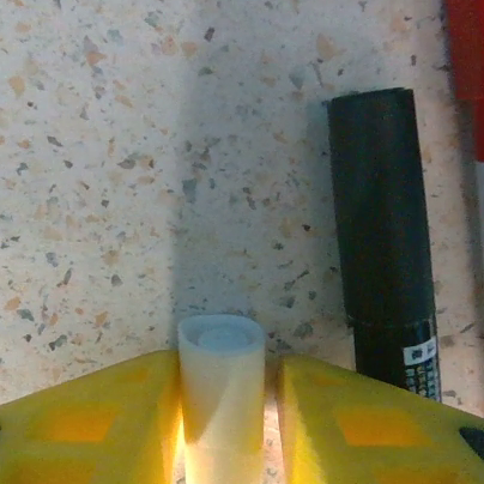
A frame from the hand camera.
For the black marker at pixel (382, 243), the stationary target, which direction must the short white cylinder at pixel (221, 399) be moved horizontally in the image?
Right.
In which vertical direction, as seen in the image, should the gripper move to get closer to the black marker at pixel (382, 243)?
Up.
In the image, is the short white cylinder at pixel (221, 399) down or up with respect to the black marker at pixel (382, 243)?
Down.
